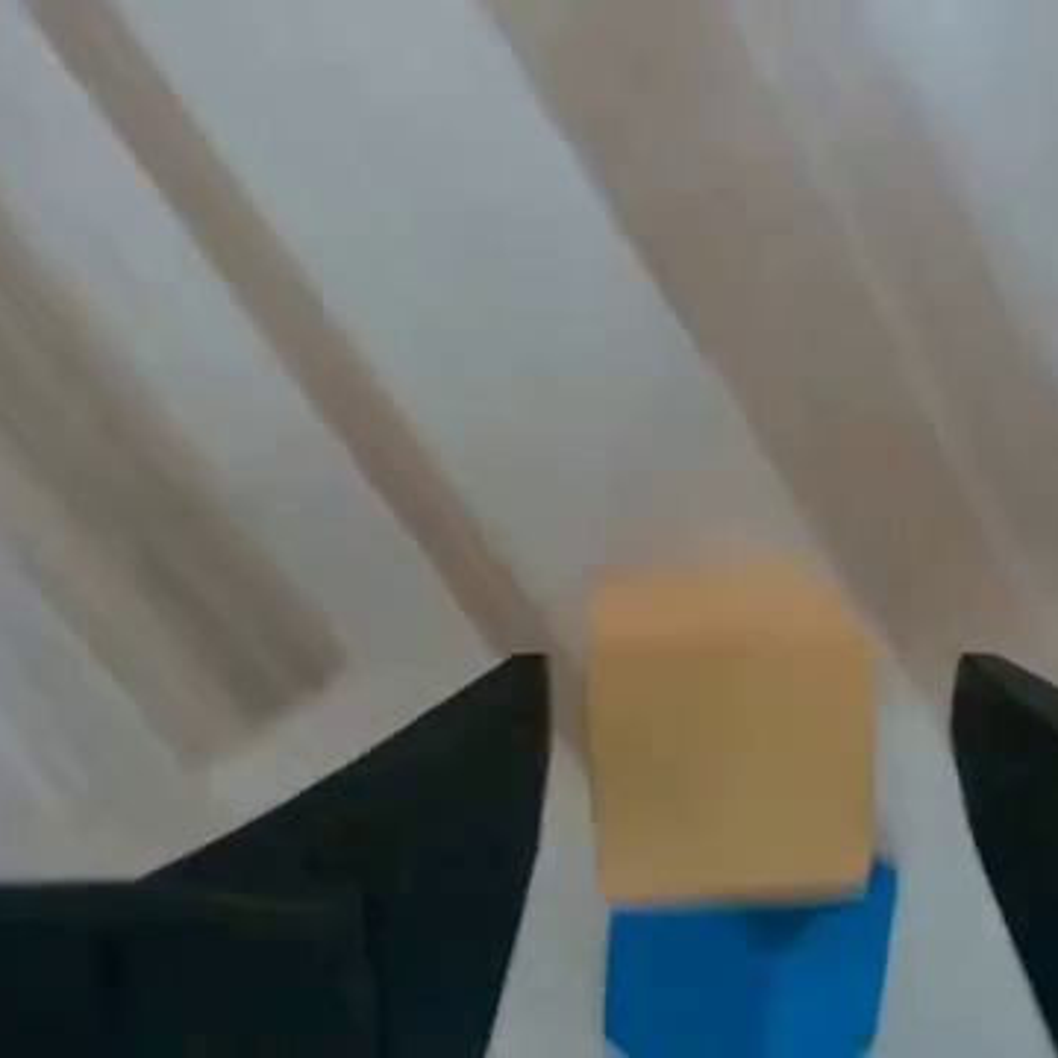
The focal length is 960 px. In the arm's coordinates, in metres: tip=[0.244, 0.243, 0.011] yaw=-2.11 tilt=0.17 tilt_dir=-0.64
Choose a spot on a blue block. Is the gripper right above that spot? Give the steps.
Blue block: pixel (747, 965)
Spot straight below the gripper: (751, 695)
Gap right in the picture ≈ 0.000 m
Gap up in the picture ≈ -0.035 m
Picture right, in the arm's axes = (cos(yaw), sin(yaw)) = (cos(-2.11), sin(-2.11)) = (-0.513, -0.858)
Picture up, in the arm's axes = (-sin(yaw), cos(yaw)) = (0.858, -0.513)
Move = gap right * picture right + gap up * picture up = 0.000 * (-0.513, -0.858) + (-0.035) * (0.858, -0.513) = (-0.030, 0.018) m
Target = tip + move = (0.244, 0.243) + (-0.030, 0.018) = (0.214, 0.261) m
Distance to move = sqrt((-0.030)^2 + 0.018^2) = 0.035 m
Lined up (within 0.02 m)? 0.035 >= 0.02, so no
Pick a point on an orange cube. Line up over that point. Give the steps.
Orange cube: pixel (724, 730)
Spot straight below the gripper: (751, 695)
Gap right in the picture ≈ -0.004 m
Gap up in the picture ≈ 0.001 m
Picture right, in the arm's axes = (cos(yaw), sin(yaw)) = (cos(-2.11), sin(-2.11)) = (-0.513, -0.858)
Picture up, in the arm's axes = (-sin(yaw), cos(yaw)) = (0.858, -0.513)
Move = gap right * picture right + gap up * picture up = -0.004 * (-0.513, -0.858) + 0.001 * (0.858, -0.513) = (0.003, 0.003) m
Target = tip + move = (0.244, 0.243) + (0.003, 0.003) = (0.247, 0.246) m
Distance to move = sqrt(0.003^2 + 0.003^2) = 0.004 m
Lined up before moving (within 0.02 m)? 0.004 < 0.02, so yes
